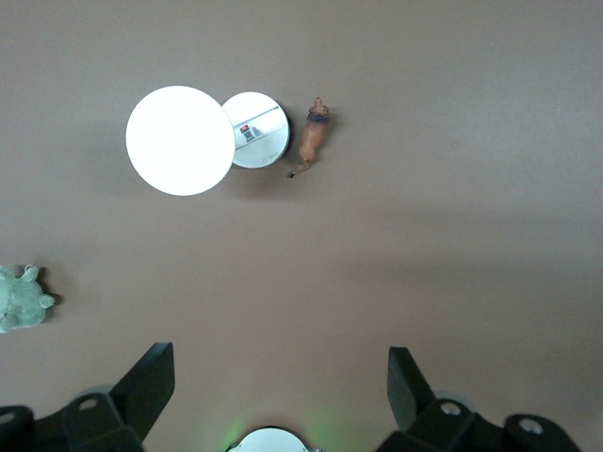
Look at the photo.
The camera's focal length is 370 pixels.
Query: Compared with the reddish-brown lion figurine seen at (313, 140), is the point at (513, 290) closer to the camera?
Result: No
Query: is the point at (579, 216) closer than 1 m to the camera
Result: Yes
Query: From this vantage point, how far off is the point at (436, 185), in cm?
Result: 61.7 cm from the camera.
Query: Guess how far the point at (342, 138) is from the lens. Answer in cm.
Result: 60.7 cm.
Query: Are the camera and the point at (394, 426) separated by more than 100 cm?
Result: No
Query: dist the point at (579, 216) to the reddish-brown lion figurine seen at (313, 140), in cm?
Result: That's roughly 47.9 cm.
